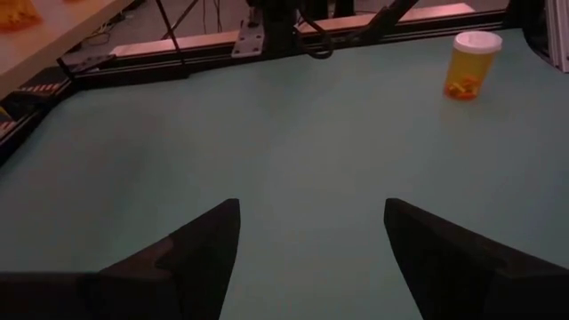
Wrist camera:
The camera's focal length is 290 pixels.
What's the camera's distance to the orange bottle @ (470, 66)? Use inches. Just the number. 12.4
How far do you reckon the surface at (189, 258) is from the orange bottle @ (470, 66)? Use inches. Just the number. 14.2
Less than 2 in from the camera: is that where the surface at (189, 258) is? Nope.
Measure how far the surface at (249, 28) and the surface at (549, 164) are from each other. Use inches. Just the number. 19.5
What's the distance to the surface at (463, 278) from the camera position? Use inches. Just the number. 2.6
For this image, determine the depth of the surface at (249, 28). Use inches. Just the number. 21.5
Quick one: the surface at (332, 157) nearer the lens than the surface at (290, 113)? Yep.
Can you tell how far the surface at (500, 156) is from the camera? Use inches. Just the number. 10.8
